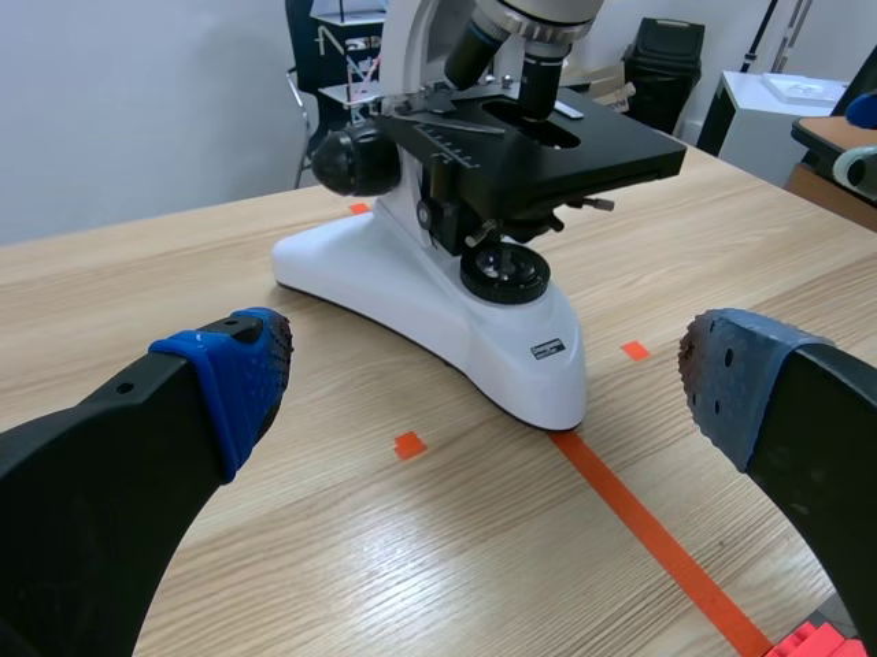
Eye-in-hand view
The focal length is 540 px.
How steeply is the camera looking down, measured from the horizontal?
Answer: about 40°
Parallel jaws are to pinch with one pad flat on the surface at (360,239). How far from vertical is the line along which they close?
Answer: about 18°
